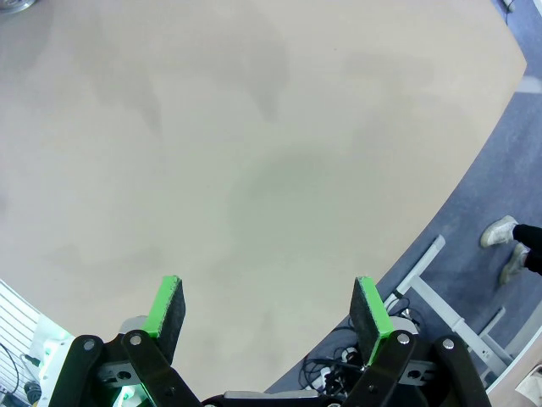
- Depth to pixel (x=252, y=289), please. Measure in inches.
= 11.6
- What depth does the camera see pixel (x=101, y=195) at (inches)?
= 9.6
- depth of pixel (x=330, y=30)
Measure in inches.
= 9.1
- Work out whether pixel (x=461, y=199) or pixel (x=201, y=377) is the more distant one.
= pixel (x=461, y=199)
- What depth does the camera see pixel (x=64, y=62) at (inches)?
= 8.0
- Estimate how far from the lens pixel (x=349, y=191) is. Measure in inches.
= 11.0
